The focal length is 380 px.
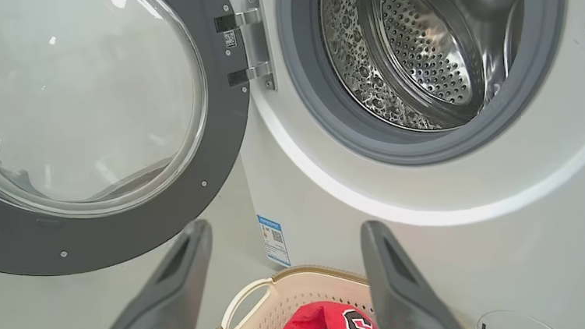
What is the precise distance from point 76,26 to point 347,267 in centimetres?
50.8

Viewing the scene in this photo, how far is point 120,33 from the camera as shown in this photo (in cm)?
44.8

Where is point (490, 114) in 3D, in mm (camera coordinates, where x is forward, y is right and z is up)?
(427, 208, 51)

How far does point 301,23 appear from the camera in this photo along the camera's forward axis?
51.9 cm

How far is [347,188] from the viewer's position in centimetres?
58.9

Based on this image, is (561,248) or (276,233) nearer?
(561,248)

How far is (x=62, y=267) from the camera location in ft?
1.470

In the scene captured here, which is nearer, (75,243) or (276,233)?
(75,243)

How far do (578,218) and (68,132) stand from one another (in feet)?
1.813

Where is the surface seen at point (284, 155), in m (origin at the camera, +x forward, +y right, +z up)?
(0.629, -0.015, 0.013)

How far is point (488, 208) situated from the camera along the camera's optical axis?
46.0cm

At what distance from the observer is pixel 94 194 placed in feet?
1.499

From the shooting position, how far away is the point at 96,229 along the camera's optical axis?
470mm

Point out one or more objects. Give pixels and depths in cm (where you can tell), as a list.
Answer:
- white washing machine (553, 229): 40.9 cm
- bare steel drum (420, 33)

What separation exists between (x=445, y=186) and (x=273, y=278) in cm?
28.1

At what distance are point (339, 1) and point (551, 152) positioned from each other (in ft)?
1.011

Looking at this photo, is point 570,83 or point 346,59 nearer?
point 570,83

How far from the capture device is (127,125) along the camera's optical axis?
1.540 feet
